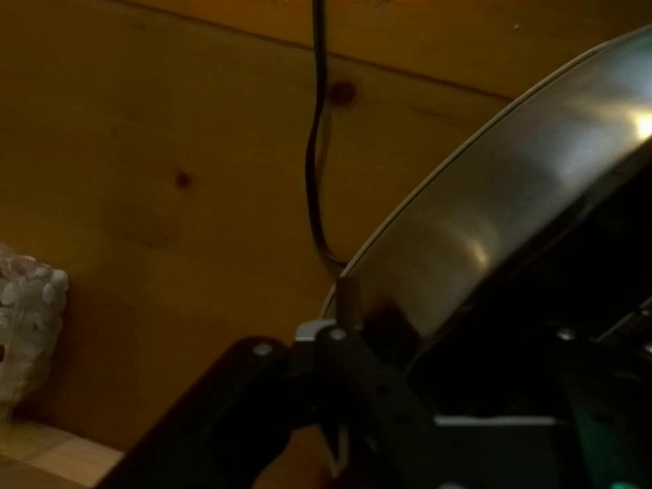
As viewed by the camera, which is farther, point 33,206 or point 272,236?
point 33,206

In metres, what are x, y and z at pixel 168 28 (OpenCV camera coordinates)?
(-0.104, -0.143, 0.332)

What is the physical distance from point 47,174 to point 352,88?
22.4cm

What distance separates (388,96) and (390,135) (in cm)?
2.5

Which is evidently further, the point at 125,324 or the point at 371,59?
the point at 125,324

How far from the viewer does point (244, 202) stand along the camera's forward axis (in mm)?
337

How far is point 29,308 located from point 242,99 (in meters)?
0.199

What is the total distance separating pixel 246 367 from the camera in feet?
0.367

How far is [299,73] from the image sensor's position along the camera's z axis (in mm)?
322

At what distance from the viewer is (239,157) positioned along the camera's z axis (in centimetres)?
33.4

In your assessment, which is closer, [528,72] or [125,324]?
[528,72]

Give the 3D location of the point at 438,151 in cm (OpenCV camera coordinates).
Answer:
(7.1, -5.8, 31.3)

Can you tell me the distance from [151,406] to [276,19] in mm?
281

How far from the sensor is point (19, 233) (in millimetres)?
366

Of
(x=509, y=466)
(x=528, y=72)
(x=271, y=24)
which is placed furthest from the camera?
(x=271, y=24)

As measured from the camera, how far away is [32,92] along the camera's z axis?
0.352m

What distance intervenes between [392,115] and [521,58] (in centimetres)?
8.4

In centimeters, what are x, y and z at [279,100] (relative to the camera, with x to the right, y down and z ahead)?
(-3.0, -9.4, 32.6)

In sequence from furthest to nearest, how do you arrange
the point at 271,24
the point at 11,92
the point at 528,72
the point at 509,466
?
1. the point at 11,92
2. the point at 271,24
3. the point at 528,72
4. the point at 509,466

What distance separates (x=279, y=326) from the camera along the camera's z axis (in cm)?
34.1

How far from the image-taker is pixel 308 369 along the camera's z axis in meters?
0.119

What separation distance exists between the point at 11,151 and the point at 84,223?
0.240 feet

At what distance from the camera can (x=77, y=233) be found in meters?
0.359
